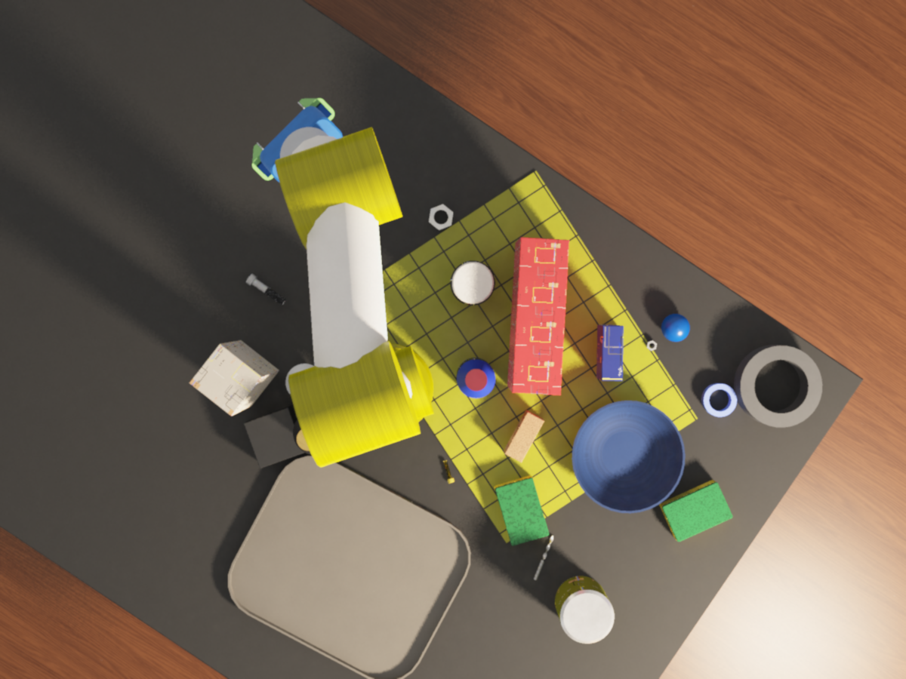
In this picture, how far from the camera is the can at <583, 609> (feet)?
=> 6.5 feet
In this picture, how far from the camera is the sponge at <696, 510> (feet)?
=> 6.8 feet
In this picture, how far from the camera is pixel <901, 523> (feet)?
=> 9.6 feet
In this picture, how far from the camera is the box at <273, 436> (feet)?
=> 6.7 feet
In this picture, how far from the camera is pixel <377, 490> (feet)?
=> 6.9 feet
